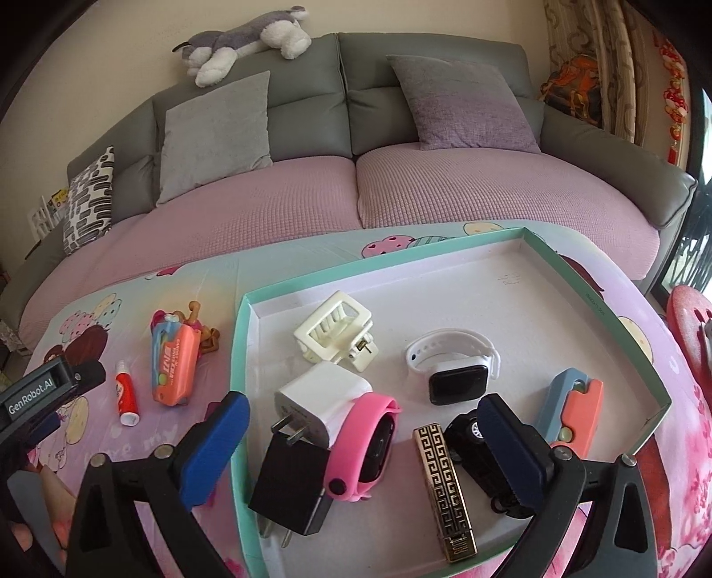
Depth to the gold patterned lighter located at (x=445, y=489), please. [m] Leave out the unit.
0.114

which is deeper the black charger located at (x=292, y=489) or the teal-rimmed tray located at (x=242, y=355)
teal-rimmed tray

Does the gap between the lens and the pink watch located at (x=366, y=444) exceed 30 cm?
No.

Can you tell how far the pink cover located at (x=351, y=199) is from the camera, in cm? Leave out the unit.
50.0

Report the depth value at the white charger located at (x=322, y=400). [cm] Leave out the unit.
14.1

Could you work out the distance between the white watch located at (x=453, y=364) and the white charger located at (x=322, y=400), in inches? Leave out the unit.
3.0

